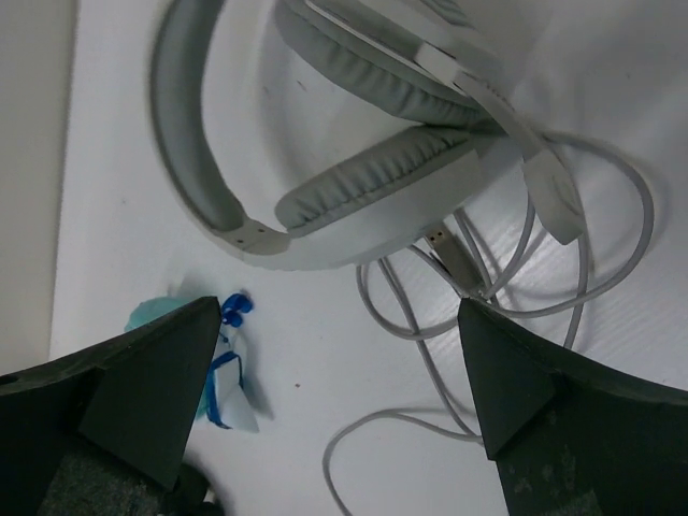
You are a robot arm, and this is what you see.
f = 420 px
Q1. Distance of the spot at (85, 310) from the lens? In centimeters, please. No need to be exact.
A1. 65

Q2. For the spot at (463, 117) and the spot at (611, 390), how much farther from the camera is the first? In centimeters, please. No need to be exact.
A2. 13

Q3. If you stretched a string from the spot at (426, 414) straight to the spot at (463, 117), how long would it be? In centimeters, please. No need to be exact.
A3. 21

